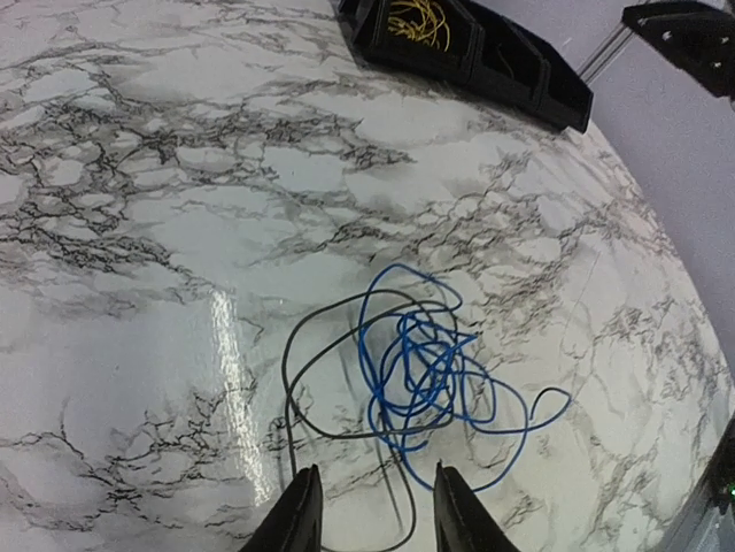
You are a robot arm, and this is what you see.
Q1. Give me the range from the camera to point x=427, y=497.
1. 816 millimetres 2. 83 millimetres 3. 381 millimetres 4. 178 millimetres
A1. 4.

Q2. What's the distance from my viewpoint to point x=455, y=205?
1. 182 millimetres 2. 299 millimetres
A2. 2.

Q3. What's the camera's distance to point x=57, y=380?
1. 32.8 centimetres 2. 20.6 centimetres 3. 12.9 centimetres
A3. 3.

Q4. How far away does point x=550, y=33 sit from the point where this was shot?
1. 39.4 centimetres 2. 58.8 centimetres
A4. 2.

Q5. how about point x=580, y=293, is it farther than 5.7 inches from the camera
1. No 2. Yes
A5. 2.

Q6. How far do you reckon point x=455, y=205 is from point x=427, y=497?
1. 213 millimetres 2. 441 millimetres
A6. 1.

